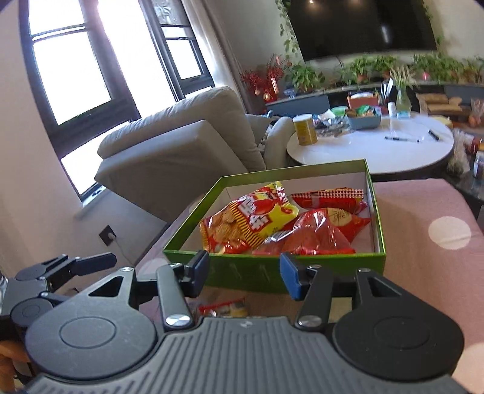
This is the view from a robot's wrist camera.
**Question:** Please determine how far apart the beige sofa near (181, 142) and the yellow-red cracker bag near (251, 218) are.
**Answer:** ~320 millimetres

